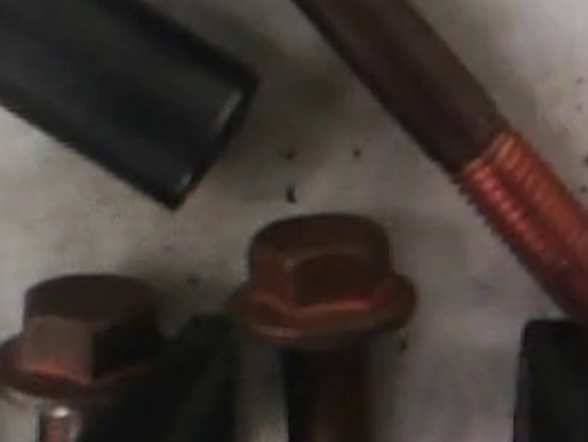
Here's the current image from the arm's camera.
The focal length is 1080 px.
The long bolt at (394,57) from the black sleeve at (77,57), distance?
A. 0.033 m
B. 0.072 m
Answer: A
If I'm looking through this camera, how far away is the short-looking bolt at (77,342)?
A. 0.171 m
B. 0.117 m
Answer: B
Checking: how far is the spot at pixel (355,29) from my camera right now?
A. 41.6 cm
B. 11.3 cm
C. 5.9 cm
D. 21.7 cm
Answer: B
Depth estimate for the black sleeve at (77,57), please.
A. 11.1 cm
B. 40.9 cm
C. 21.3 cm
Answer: A
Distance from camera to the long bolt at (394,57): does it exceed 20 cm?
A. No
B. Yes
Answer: A
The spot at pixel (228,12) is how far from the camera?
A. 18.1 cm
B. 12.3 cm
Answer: B
